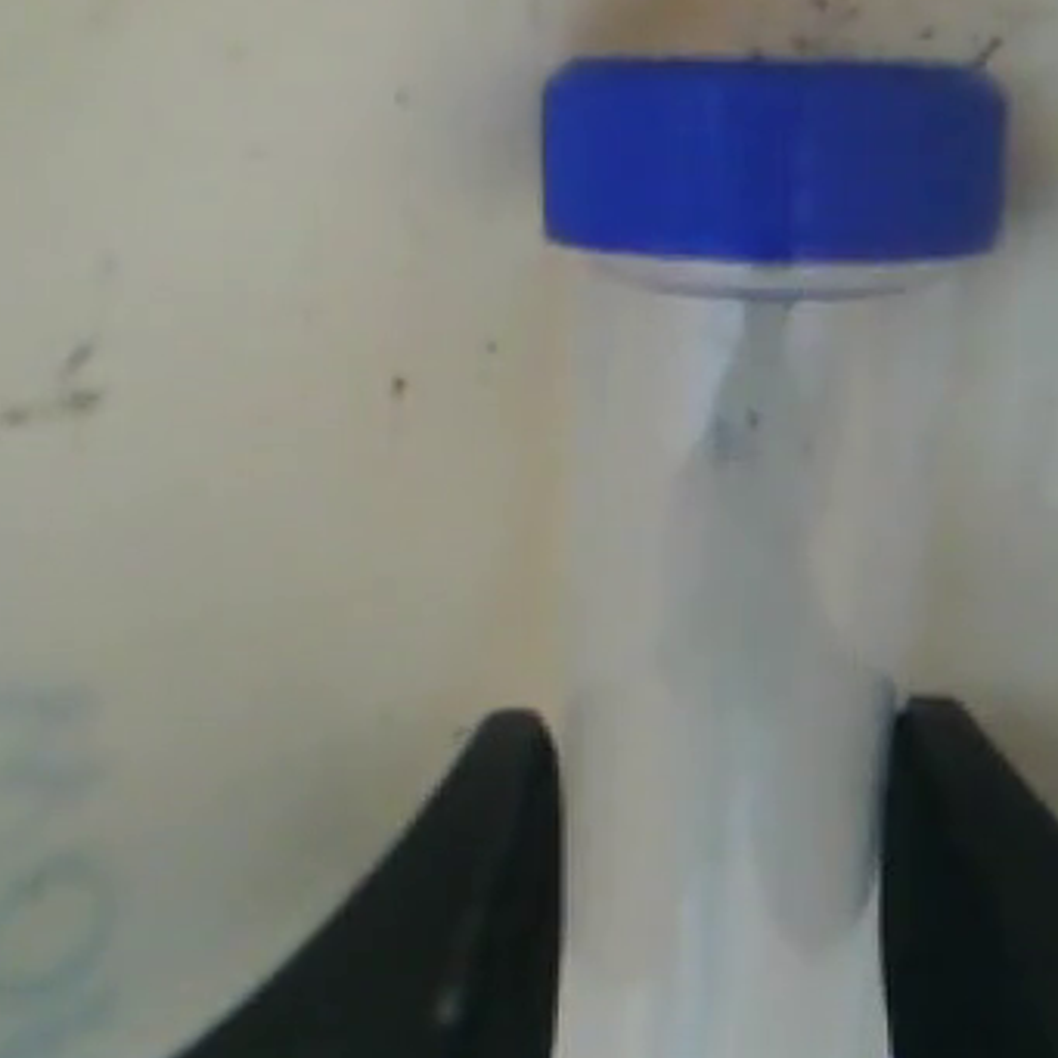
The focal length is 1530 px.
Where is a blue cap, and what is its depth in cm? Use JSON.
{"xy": [674, 159], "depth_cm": 9.4}
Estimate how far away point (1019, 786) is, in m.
0.10
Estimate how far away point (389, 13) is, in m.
0.11
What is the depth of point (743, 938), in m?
0.12
